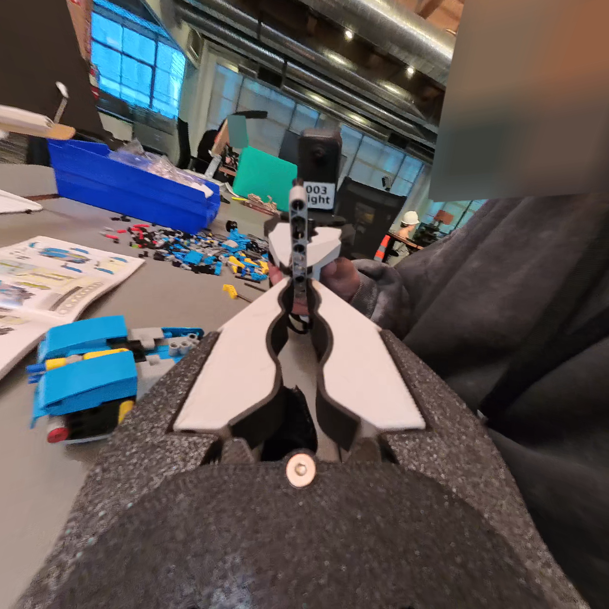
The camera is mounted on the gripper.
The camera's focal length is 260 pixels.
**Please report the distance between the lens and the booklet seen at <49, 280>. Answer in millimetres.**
267

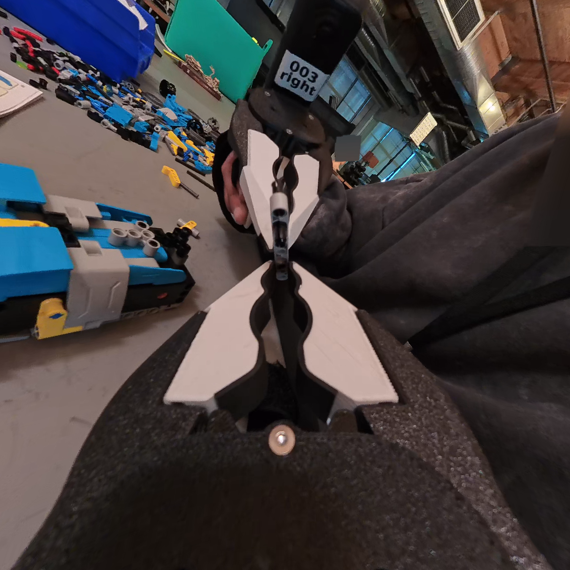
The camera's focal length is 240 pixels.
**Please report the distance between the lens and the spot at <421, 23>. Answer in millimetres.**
3830

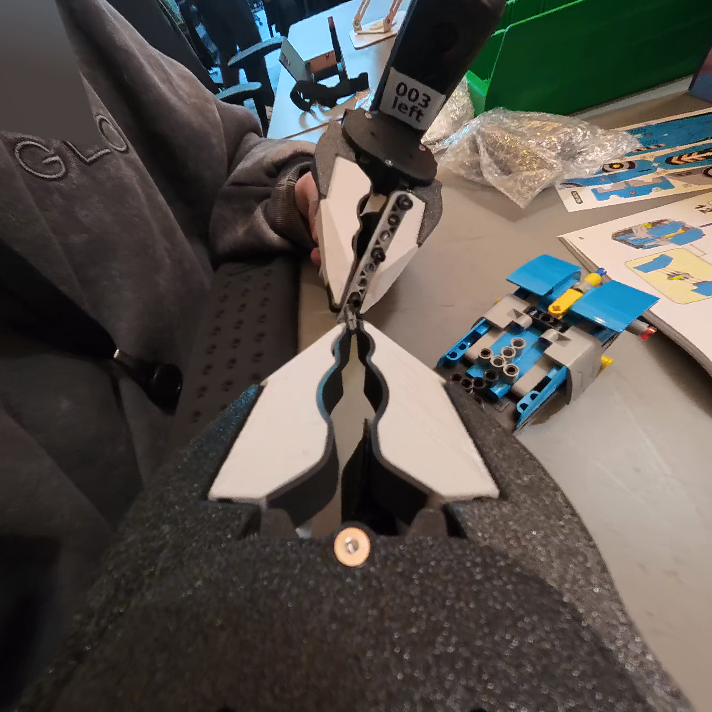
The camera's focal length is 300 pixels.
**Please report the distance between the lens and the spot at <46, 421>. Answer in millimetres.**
164

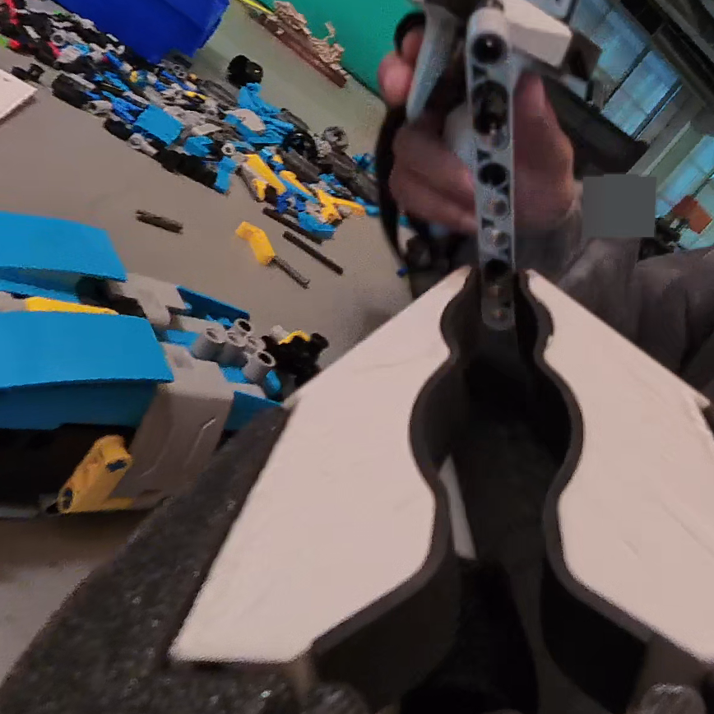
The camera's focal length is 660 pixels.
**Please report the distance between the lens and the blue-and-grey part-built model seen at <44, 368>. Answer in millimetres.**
170

